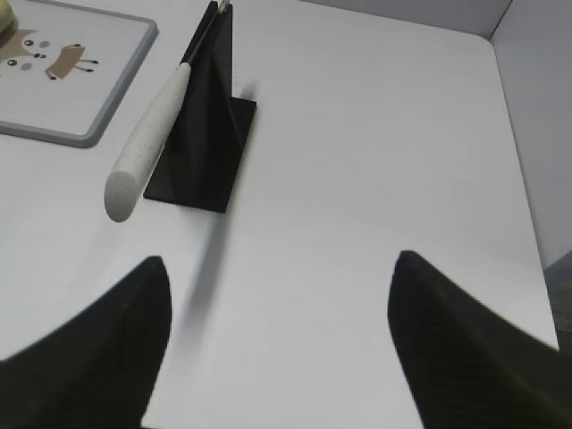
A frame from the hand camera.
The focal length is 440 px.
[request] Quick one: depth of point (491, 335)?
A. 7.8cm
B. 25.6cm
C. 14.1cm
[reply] A
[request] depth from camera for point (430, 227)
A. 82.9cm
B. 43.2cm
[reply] B
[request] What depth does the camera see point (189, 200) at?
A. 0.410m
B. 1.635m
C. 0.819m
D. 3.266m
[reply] A
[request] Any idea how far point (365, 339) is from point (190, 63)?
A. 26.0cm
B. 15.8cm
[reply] A
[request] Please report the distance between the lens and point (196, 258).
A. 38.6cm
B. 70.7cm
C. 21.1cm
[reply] A
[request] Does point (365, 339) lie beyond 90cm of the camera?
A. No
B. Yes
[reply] A
